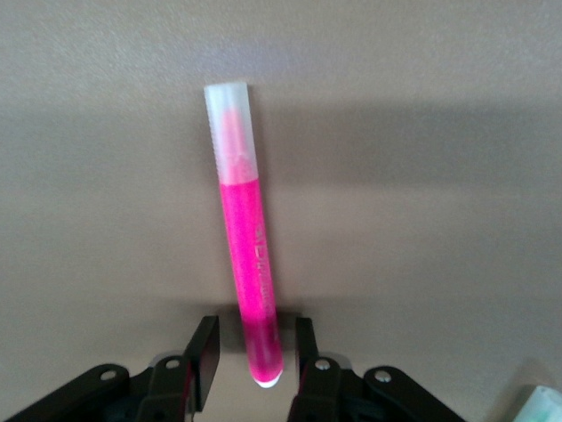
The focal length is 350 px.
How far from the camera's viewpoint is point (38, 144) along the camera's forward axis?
0.449 feet

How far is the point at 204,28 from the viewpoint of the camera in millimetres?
122

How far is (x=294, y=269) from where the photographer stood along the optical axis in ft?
0.491

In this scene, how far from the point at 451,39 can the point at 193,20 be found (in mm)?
91

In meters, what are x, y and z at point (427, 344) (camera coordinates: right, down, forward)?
(0.068, 0.062, 0.159)

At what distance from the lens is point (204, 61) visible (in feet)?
0.410

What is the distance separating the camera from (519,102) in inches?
4.93

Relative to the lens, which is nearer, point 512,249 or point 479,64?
point 479,64

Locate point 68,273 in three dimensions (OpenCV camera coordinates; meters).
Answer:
(-0.096, 0.028, 0.155)

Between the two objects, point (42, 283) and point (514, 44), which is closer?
point (514, 44)

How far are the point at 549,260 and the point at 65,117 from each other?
206 millimetres

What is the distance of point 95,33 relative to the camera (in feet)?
0.405

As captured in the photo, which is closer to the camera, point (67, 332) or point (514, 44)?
point (514, 44)

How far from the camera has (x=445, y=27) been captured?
0.119 m

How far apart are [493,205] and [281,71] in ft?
0.325

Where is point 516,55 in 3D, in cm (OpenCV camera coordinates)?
(8.3, -5.5, 12.1)

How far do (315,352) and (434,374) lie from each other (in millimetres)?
77

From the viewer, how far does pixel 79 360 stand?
17.0 cm

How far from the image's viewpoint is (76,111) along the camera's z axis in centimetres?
13.2

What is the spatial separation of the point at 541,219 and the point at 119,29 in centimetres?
17.9

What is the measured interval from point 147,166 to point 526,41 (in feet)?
0.481

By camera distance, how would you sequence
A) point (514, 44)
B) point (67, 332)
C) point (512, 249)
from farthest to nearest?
point (67, 332), point (512, 249), point (514, 44)

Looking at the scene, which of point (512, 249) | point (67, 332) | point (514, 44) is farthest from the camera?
point (67, 332)
